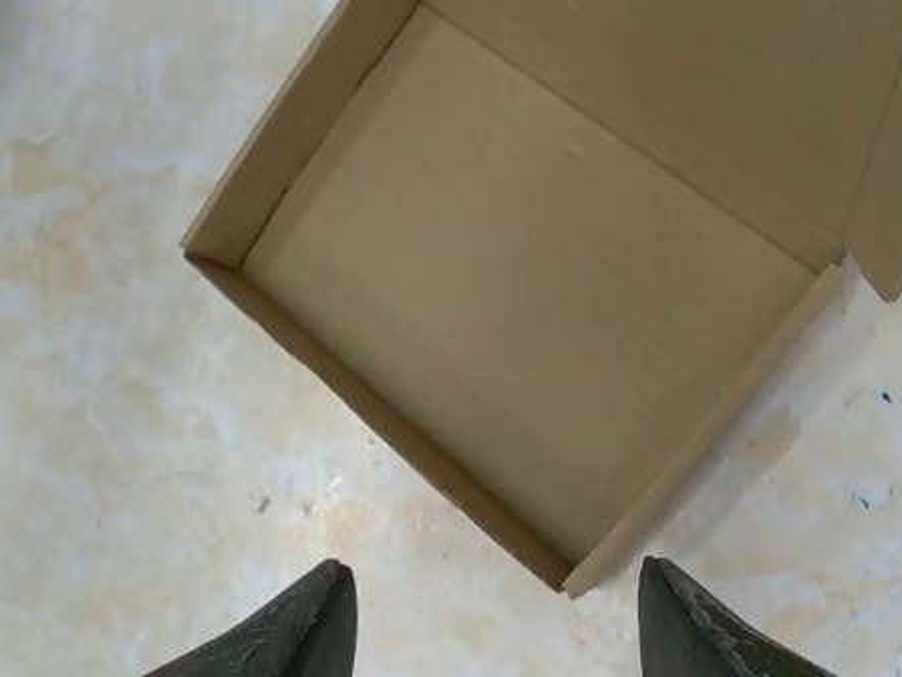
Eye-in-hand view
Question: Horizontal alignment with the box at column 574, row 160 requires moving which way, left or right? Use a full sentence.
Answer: To line up with the box, the gripper must shift right.

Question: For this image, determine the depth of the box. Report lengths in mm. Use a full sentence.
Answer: The depth at the box is 313 mm.

